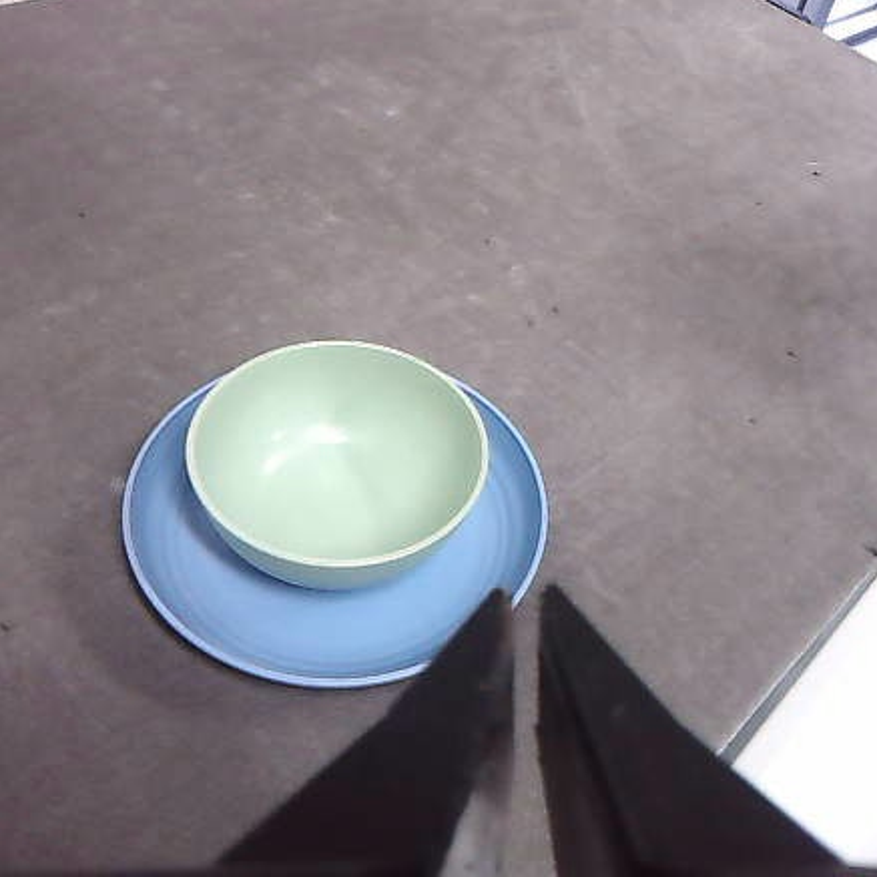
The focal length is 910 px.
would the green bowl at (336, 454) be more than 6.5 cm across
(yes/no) yes
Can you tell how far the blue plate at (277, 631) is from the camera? about 41.4 cm
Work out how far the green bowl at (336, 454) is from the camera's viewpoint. about 48.4 cm
